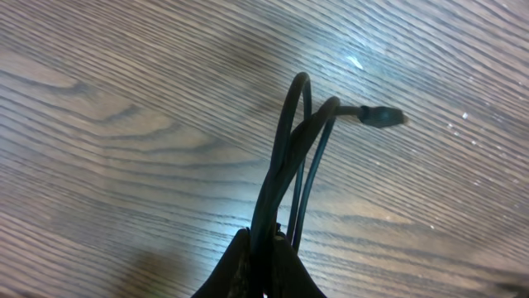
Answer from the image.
Looking at the small plug located at (381, 117), how wide is it, in centimetres? 1.3 centimetres
What's the range from the camera to the small plug located at (381, 117), in centimetres? About 17.5 centimetres from the camera.
I'd like the real length of the small plug located at (381, 117), please. Use centimetres. Roughly 3.2 centimetres at its longest.
